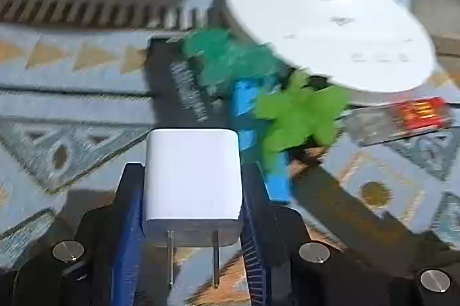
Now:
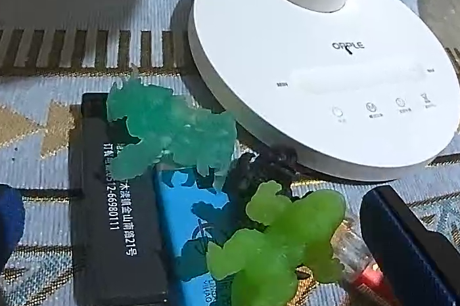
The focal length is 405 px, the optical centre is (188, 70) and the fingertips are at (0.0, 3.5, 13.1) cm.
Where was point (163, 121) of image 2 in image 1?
[226, 51]
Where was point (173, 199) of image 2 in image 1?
[239, 94]
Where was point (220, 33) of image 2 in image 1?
[250, 5]
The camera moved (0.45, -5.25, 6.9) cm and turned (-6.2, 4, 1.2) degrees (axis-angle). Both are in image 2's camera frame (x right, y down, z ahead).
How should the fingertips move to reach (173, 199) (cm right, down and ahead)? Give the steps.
Match in image 1: (239, 94)
Lens distortion: small
With the camera's turn undone = (239, 94) rotated by (6.2, -4, -1.2) degrees = (210, 49)
Parallax in y = 49 − 199 = -150 px
Pixels from centre = 49 − 70 = -21 px
Depth = (focal length × move down − pixels from centre × move ahead) ÷ parallax = (405 × (-5.25) − (-21) × 6.9) ÷ (-150) = (-2126.25 − (-144.9)) ÷ (-150) = -1981.35 ÷ (-150) = 13.2 cm
Right of the camera ≈ -0.5 cm
Down from the camera ≈ 4.4 cm
From the fingertips = (right, down, depth) − fingertips = (-0.5, 4.4, 13.2) − (0.0, 3.5, 13.1) = (-0.5, 0.9, 0.1) cm
Is that point where the fingertips would close? yes
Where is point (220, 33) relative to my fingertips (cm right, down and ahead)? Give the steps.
Match in image 1: (250, 5)
Lens distortion: small
With the camera's turn undone = (250, 5) rotated by (6.2, -4, -1.2) degrees = (221, -41)
Parallax in y = -41 − 33 = -74 px
Pixels from centre = -41 − 70 = -111 px
Depth = (focal length × move down − pixels from centre × move ahead) ÷ parallax = (405 × (-5.25) − (-111) × 6.9) ÷ (-74) = (-2126.25 − (-765.9)) ÷ (-74) = -1360.35 ÷ (-74) = 18.4 cm
Right of the camera = (x − centre x) × depth ÷ focal length = (220 − 188) × 18.4 ÷ 405 = 1.5 cm
Down from the camera = (y − centre y) × depth ÷ focal length = (33 − 70) × 18.4 ÷ 405 = -1.7 cm
From the fingertips = (right, down, depth) − fingertips = (1.5, -1.7, 18.4) − (0.0, 3.5, 13.1) = (1.5, -5.2, 5.3) cm
Is that point where the fingertips would close? no
